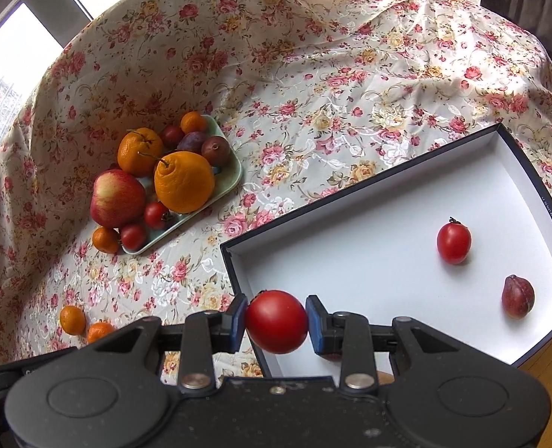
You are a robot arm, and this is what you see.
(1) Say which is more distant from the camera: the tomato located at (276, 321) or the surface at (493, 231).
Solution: The surface at (493, 231).
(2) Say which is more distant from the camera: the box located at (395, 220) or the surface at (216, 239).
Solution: The surface at (216, 239).
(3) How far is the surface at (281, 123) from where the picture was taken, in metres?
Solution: 0.340 metres.
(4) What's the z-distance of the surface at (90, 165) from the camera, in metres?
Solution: 0.338 metres.
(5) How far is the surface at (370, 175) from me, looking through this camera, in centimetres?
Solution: 27.7 centimetres.
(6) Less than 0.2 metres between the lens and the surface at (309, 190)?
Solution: No.
